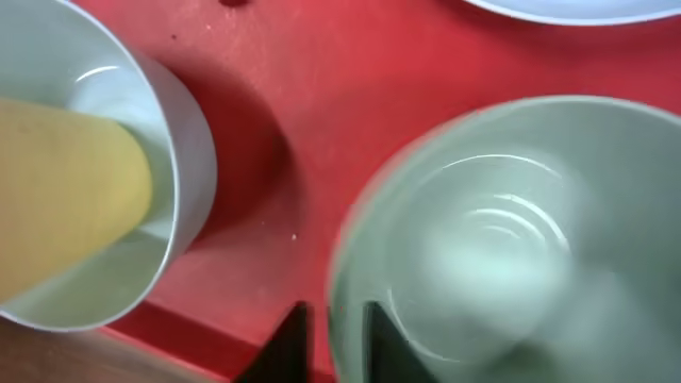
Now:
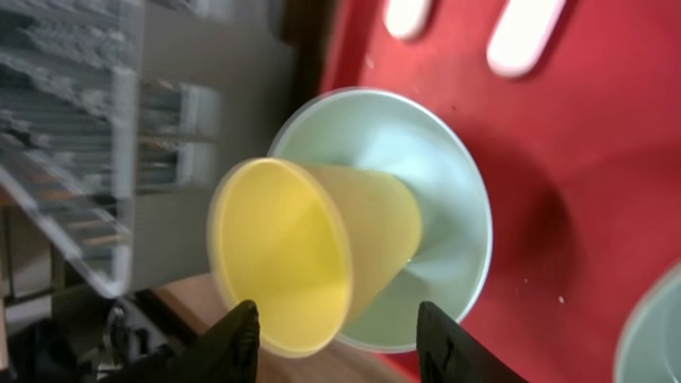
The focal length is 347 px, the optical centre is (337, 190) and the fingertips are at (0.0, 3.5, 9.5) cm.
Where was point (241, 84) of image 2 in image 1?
out of view
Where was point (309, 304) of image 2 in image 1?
out of view
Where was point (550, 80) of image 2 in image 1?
[269, 4]
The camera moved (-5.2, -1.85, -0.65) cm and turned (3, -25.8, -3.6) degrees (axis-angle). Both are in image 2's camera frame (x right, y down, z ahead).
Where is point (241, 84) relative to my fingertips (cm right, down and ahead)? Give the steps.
Same point in image 1: out of view, so can't triangulate
Depth by eye ≈ 20.6 cm
Right of the camera = (x - centre x) * depth / focal length = (241 - 337) * 20.6 / 347 = -5.7 cm
Down from the camera = (y - centre y) * depth / focal length = (84 - 190) * 20.6 / 347 = -6.3 cm
From the fingertips = (right, down, depth) - fingertips = (-5.7, -6.3, 20.6) - (0.0, 3.5, 9.5) = (-5.7, -9.8, 11.1) cm
Would the fingertips close on that exact spot? no
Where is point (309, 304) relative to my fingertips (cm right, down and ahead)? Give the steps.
Same point in image 1: out of view, so can't triangulate
Depth by eye ≈ 15.3 cm
Right of the camera = (x - centre x) * depth / focal length = (309 - 337) * 15.3 / 347 = -1.2 cm
Down from the camera = (y - centre y) * depth / focal length = (304 - 190) * 15.3 / 347 = 5.0 cm
From the fingertips = (right, down, depth) - fingertips = (-1.2, 5.0, 15.3) - (0.0, 3.5, 9.5) = (-1.2, 1.5, 5.8) cm
Would the fingertips close on that exact spot? no
